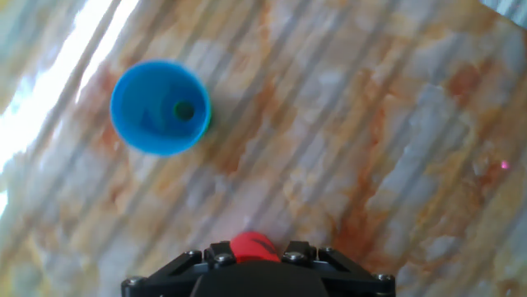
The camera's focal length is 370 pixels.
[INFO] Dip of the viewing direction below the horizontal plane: 86 degrees
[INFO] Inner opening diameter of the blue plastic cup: 6.7cm
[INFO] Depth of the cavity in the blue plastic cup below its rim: 9.2cm
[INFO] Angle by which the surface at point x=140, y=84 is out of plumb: 9 degrees
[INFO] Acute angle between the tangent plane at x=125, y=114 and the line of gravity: 7 degrees
